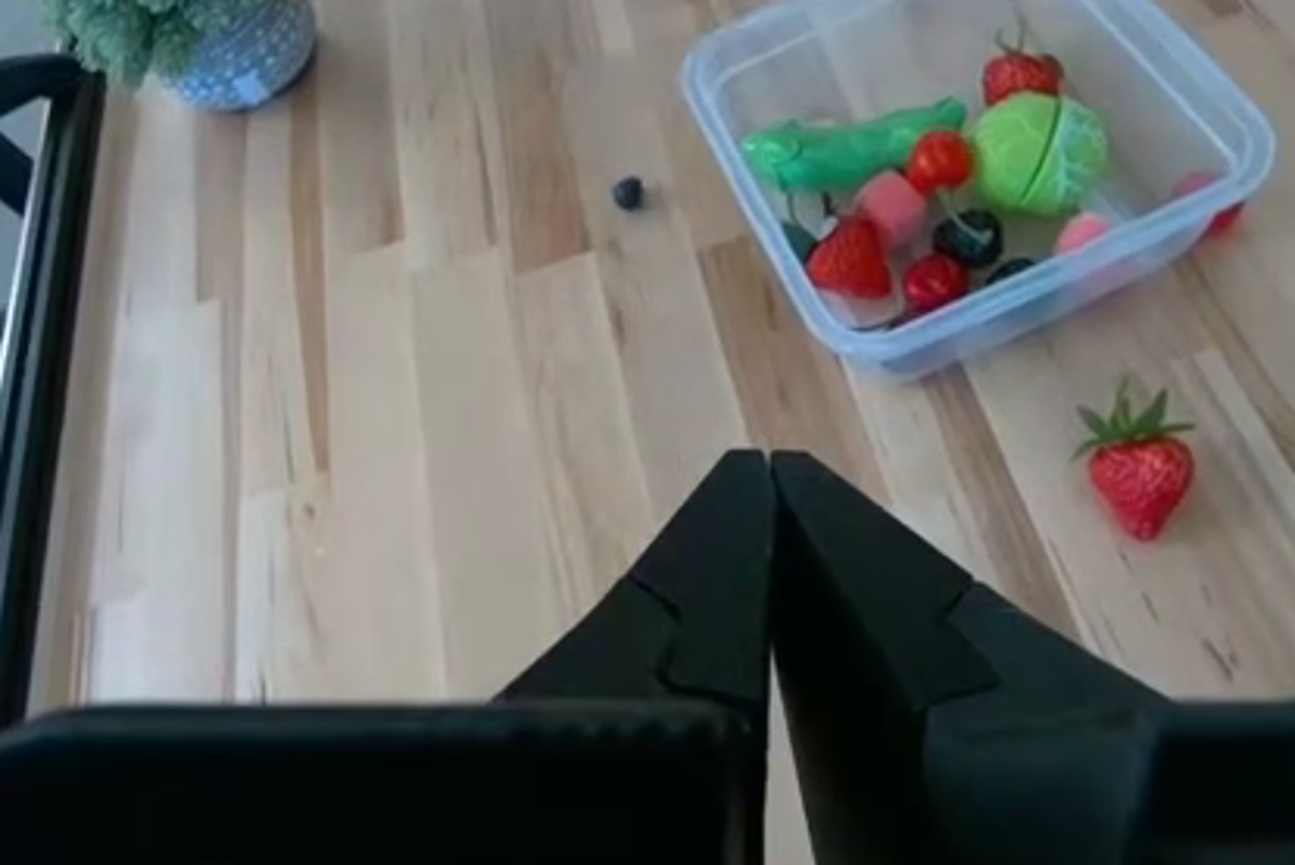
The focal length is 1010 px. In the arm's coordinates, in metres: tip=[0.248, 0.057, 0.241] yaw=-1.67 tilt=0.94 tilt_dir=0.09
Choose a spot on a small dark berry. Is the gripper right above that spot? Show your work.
Small dark berry: at (965, 235)
Spot straight below the gripper: (930, 808)
Gap right in the picture ~ 0.039 m
Gap up in the picture ~ 0.200 m
Picture right, in the arm's axes = (cos(yaw), sin(yaw)) = (cos(-1.67), sin(-1.67)) = (-0.099, -0.995)
Picture up, in the arm's axes = (-sin(yaw), cos(yaw)) = (0.995, -0.099)
Move = gap right * picture right + gap up * picture up = 0.039 * (-0.099, -0.995) + 0.200 * (0.995, -0.099) = (0.195, -0.059) m
Goal = tip + move = (0.248, 0.057) + (0.195, -0.059) = (0.443, -0.002) m
Length of the move = sqrt(0.195**2 + (-0.059)**2) = 0.204 m
Lined up (within 0.02 m)? 0.204 >= 0.02, so no
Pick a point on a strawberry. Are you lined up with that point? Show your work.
Strawberry: at (1137, 469)
Spot straight below the gripper: (930, 808)
Gap right in the picture ~ 0.080 m
Gap up in the picture ~ 0.095 m
Picture right, in the arm's axes = (cos(yaw), sin(yaw)) = (cos(-1.67), sin(-1.67)) = (-0.099, -0.995)
Picture up, in the arm's axes = (-sin(yaw), cos(yaw)) = (0.995, -0.099)
Move = gap right * picture right + gap up * picture up = 0.080 * (-0.099, -0.995) + 0.095 * (0.995, -0.099) = (0.087, -0.089) m
Goal = tip + move = (0.248, 0.057) + (0.087, -0.089) = (0.335, -0.032) m
Length of the move = sqrt(0.087**2 + (-0.089)**2) = 0.124 m
Lined up (within 0.02 m)? 0.124 >= 0.02, so no
